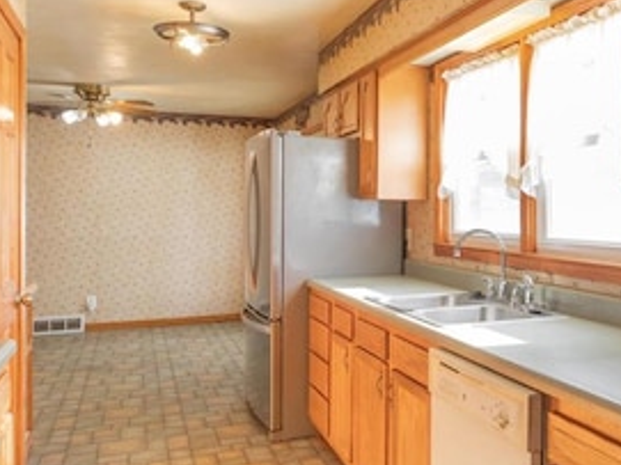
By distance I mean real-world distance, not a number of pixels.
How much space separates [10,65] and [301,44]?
6.33 feet

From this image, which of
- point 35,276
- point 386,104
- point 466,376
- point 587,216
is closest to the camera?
point 466,376

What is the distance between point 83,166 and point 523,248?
5.60 meters

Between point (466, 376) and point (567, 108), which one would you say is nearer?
point (466, 376)

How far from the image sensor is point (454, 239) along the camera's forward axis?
3390 mm

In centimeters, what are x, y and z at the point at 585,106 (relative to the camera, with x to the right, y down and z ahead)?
(104, -48, 229)

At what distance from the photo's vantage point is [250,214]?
4075 millimetres

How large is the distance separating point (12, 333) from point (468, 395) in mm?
2012

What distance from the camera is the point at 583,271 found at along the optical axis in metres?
2.22

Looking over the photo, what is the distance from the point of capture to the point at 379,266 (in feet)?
12.8

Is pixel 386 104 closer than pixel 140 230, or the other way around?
pixel 386 104

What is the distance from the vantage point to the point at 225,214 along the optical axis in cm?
759

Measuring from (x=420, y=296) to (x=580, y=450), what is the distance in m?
1.62

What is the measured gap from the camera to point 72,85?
243 inches

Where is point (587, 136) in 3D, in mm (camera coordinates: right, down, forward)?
(1012, -351, 2223)

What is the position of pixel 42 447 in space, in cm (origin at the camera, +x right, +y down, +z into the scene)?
(-135, 112, 385)

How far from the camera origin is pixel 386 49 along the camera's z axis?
3.30 m

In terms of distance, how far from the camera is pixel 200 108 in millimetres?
7208

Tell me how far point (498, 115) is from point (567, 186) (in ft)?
2.04

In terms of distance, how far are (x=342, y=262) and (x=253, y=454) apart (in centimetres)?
111

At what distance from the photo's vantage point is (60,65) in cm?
536

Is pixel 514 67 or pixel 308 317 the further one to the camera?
pixel 308 317

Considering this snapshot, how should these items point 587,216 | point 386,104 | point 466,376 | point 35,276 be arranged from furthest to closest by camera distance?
point 35,276 > point 386,104 > point 587,216 > point 466,376
